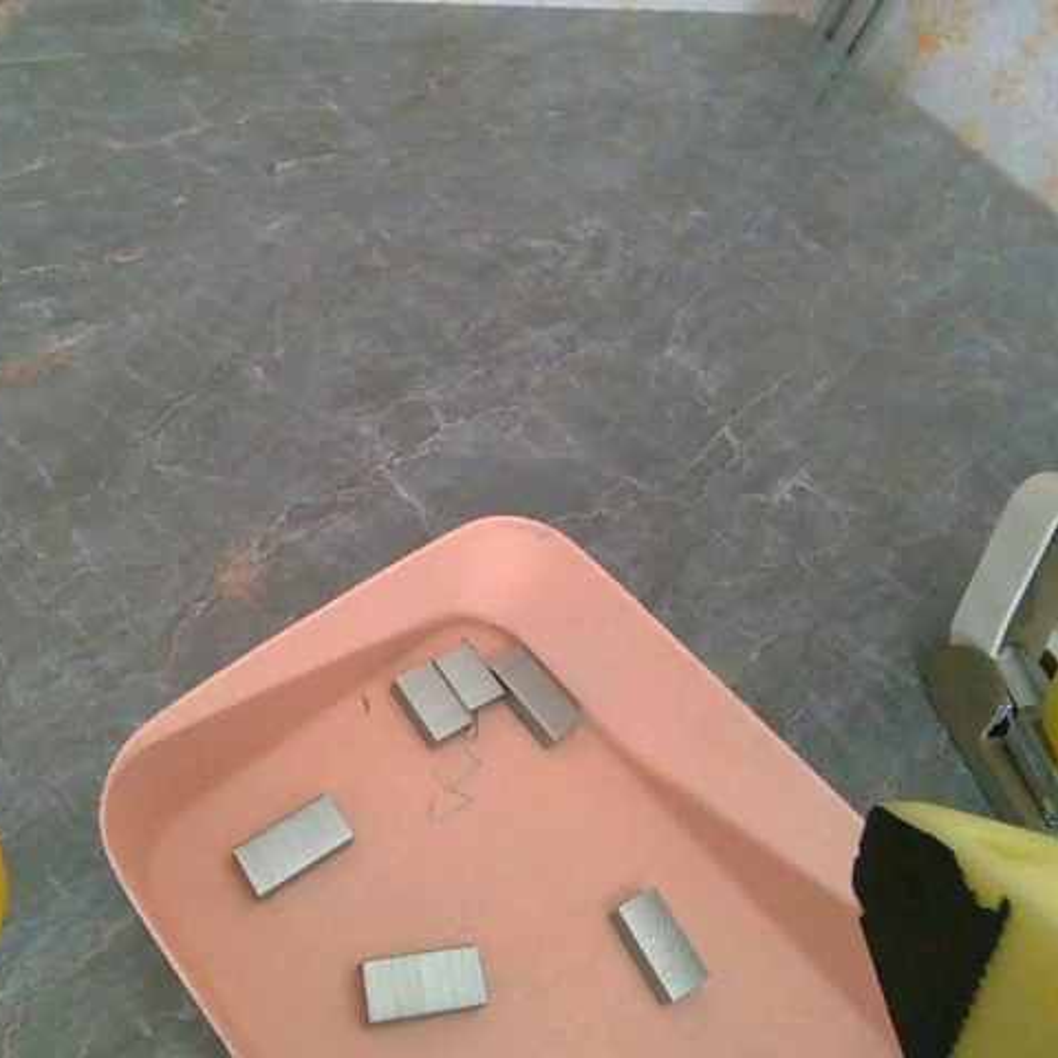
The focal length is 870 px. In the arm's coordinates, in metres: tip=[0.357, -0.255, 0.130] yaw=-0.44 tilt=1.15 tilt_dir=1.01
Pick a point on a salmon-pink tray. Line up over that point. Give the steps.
Salmon-pink tray: at (272, 730)
Where the gripper would land: (289, 1033)
Error right in the image ≈ -0.011 m
Error up in the image ≈ 0.062 m
Image right, in the arm's axes = (cos(yaw), sin(yaw)) = (cos(-0.44), sin(-0.44)) = (0.905, -0.426)
Image up, in the arm's axes = (-sin(yaw), cos(yaw)) = (0.426, 0.905)
Move = error right * image right + error up * image up = -0.011 * (0.905, -0.426) + 0.062 * (0.426, 0.905) = (0.016, 0.061) m
Target = tip + move = (0.357, -0.255) + (0.016, 0.061) = (0.373, -0.194) m
Distance to move = sqrt(0.016^2 + 0.061^2) = 0.063 m
Lined up before the move (within 0.02 m)? 0.063 >= 0.02, so no
